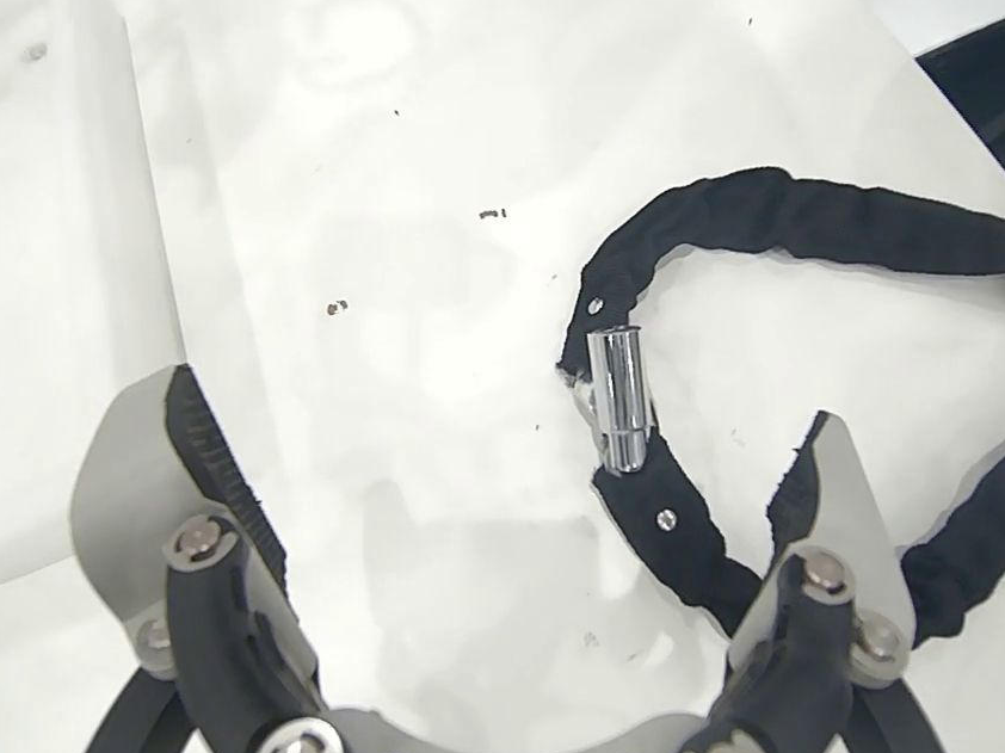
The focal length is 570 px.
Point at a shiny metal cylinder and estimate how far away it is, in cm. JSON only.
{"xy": [621, 401], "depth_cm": 18.9}
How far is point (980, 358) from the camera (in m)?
0.212
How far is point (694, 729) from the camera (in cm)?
6.3
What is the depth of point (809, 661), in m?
0.072
